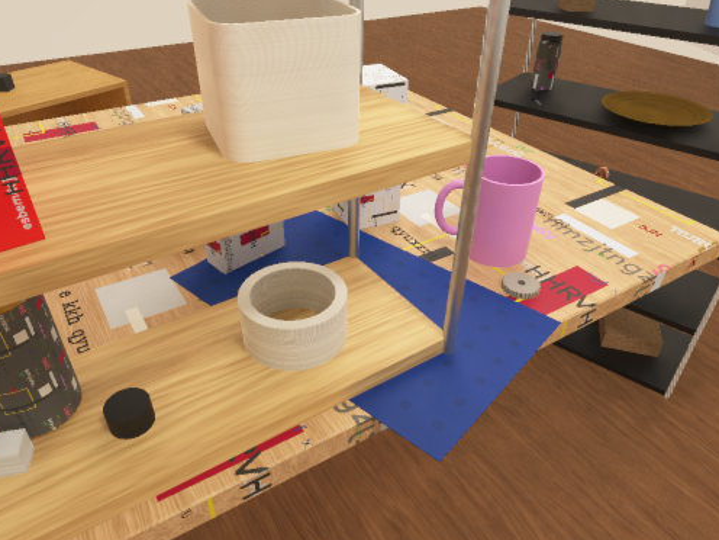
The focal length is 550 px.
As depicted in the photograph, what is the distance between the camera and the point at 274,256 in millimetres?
652

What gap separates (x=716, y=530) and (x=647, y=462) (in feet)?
0.627

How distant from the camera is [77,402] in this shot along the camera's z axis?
0.433 m

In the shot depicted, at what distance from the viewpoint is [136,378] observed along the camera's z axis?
0.466 meters

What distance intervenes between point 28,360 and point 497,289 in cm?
44.5

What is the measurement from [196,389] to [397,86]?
0.386 meters

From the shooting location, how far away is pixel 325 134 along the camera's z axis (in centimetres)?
37.7

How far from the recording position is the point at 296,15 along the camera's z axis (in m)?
0.419

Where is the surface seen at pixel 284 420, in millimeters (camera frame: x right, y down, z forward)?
(-59, 119, 438)

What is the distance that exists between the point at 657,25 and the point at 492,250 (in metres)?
0.889

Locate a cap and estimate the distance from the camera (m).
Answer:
(129, 412), 0.411 m

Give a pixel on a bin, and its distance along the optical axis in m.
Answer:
[277, 73], 0.342 m

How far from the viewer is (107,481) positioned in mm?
386

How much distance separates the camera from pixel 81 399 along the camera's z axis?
446 mm

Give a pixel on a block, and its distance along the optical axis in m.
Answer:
(9, 453), 0.378 m

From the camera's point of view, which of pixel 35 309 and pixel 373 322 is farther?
pixel 373 322

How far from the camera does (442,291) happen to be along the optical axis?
0.602 m

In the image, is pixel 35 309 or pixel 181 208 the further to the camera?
pixel 35 309

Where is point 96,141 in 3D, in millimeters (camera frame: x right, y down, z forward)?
(-187, -91, 391)

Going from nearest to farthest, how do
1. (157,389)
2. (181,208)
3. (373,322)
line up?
1. (181,208)
2. (157,389)
3. (373,322)
